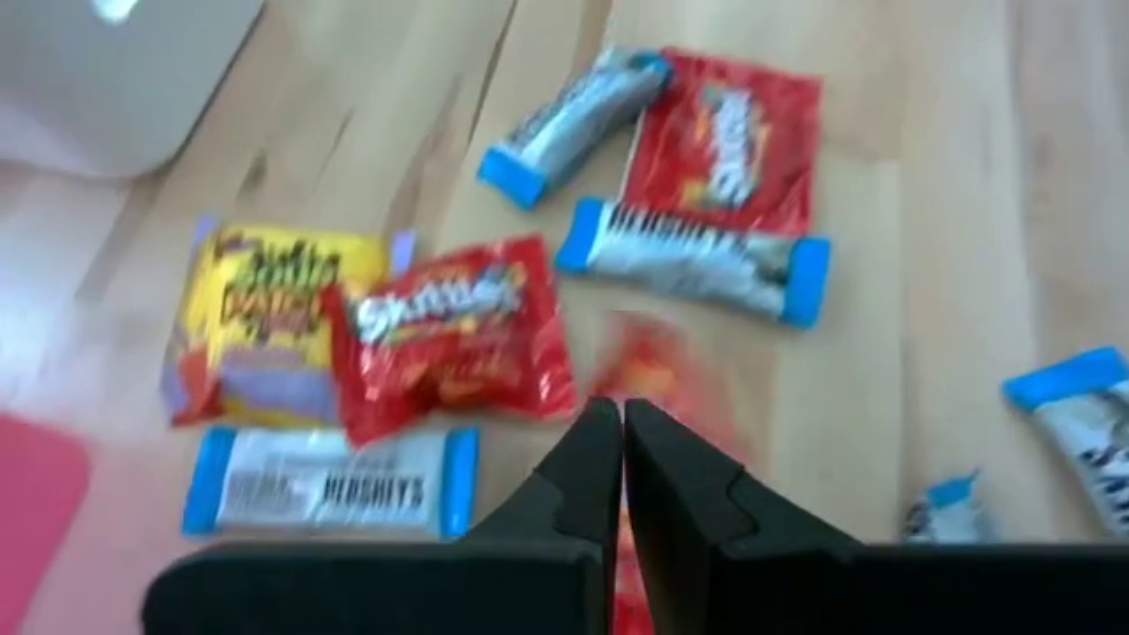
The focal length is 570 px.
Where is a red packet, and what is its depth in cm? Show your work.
Location: (727, 138)
Edges: (641, 122), (813, 162)
Apparent size = sqrt((813 - 641)^2 + (162 - 122)^2) = 177 px
True size: about 7.0 cm
Depth = focal length * true size / apparent size = 570 * 7.0 / 177 = 22.5 cm
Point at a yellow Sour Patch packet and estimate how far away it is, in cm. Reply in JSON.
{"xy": [249, 371], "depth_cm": 18.4}
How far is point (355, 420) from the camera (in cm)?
17.5
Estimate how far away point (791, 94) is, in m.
0.240
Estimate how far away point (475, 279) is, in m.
0.203
